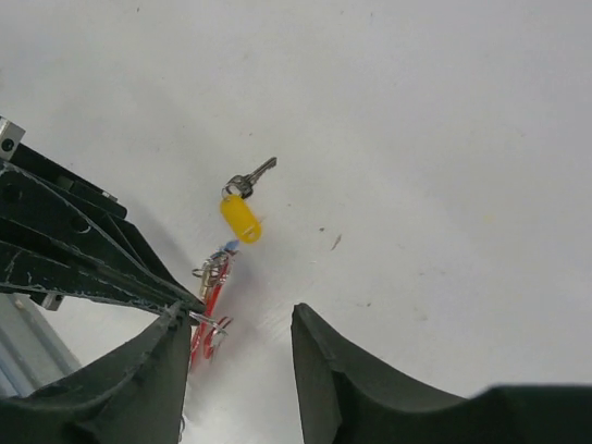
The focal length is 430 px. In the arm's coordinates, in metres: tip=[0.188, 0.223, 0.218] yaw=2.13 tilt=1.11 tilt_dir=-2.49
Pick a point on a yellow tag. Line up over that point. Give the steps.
Yellow tag: at (237, 214)
Where the gripper would land: (287, 337)
Offset right in the image ≈ -0.041 m
Offset up in the image ≈ 0.104 m
Image right, in the arm's axes = (cos(yaw), sin(yaw)) = (cos(2.13), sin(2.13)) = (-0.531, 0.848)
Image up, in the arm's axes = (-sin(yaw), cos(yaw)) = (-0.848, -0.531)
Move = offset right · image right + offset up · image up = -0.041 · (-0.531, 0.848) + 0.104 · (-0.848, -0.531) = (-0.066, -0.090) m
Target = tip + move = (0.188, 0.223) + (-0.066, -0.090) = (0.122, 0.133) m
Distance to move = √((-0.066)² + (-0.090)²) = 0.112 m
Lined up before the move (within 0.02 m)? 0.112 ≥ 0.02, so no
